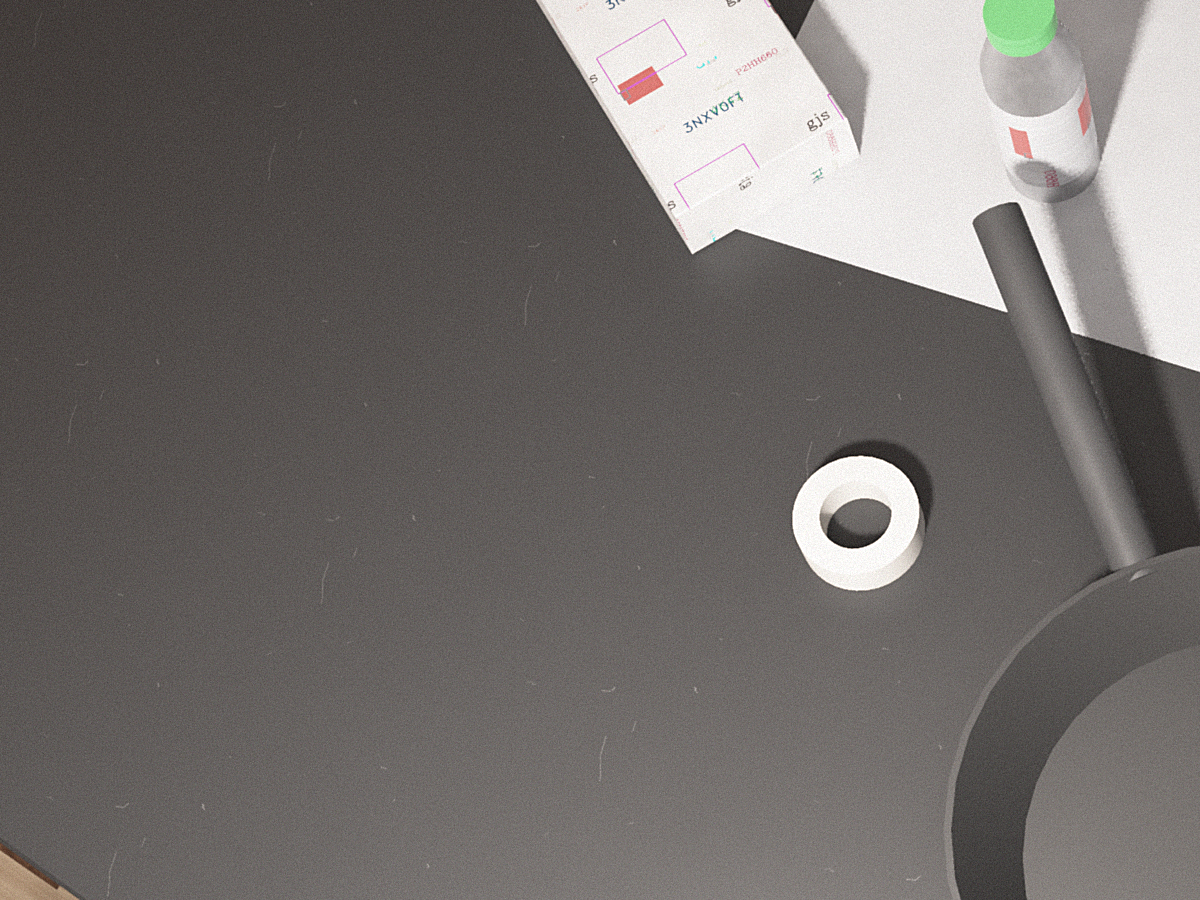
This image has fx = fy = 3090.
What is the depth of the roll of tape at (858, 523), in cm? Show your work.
Physical size ≈ 5.9 cm
Edges: (835, 461), (882, 585)
Size in the image = √((882 − 835)² + (585 − 461)²) = 133 px
Depth = focal length × physical size / size in the image = 3090 × 5.9 / 133 = 137.1 cm
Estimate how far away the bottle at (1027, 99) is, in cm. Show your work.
Physical size ≈ 4.2 cm
Edges: (989, 107), (1086, 88)
Size in the image = √((1086 − 989)² + (107 − 88)²) = 99 px
Depth = focal length × physical size / size in the image = 3090 × 4.2 / 99 = 131.1 cm
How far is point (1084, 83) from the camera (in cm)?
133.7
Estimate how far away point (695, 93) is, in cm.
142.1
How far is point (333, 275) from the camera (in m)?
1.47
